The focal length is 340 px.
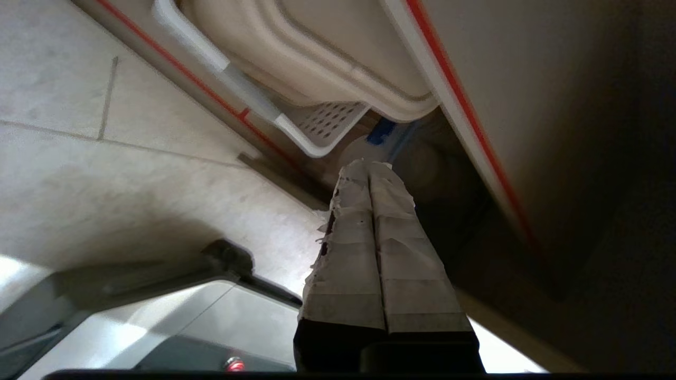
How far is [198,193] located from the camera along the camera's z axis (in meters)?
0.654

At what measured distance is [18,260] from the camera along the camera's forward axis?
525mm

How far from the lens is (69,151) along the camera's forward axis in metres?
0.518

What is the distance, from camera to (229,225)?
712mm

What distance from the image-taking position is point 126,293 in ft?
1.375

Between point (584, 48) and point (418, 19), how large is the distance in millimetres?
234

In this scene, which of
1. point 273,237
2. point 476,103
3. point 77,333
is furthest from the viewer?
point 273,237

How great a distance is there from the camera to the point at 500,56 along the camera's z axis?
252 millimetres

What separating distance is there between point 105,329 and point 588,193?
638mm

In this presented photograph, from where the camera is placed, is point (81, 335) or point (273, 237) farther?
point (273, 237)

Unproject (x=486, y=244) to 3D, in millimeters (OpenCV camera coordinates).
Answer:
(284, 94, 644)

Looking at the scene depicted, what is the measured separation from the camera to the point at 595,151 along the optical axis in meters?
0.429

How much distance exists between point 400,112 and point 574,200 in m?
0.279

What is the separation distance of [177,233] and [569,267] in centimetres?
67.1

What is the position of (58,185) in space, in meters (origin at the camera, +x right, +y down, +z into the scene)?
(-0.430, -0.015, 0.524)

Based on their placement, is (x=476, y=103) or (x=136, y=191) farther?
(x=136, y=191)

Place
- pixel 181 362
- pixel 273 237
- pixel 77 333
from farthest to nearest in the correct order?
pixel 273 237 → pixel 181 362 → pixel 77 333

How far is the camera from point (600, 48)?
0.343 meters

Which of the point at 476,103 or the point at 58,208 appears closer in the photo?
the point at 476,103

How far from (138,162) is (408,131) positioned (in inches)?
17.72

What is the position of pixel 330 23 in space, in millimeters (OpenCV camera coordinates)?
(-5, -134, 263)

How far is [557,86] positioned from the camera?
0.315m

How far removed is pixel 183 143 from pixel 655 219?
2.613ft
